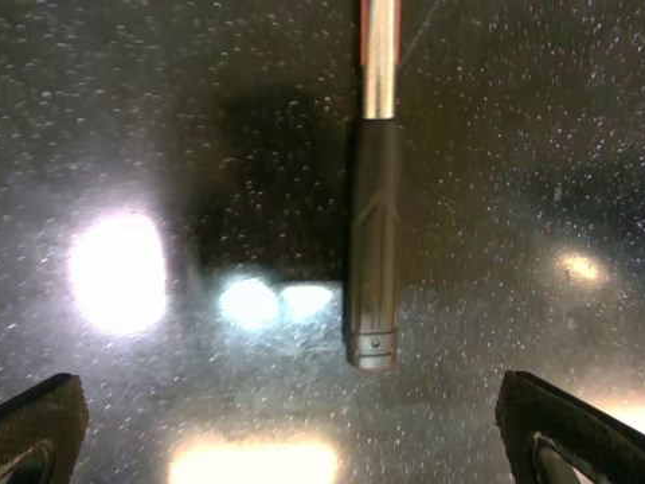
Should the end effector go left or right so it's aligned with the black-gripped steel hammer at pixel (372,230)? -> Pretty sure it's right.
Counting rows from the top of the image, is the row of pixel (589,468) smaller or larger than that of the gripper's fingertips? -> The row number is larger for pixel (589,468).
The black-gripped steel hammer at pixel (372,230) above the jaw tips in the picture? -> Yes.
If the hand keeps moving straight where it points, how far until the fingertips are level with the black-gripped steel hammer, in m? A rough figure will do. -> It's 0.05 m.
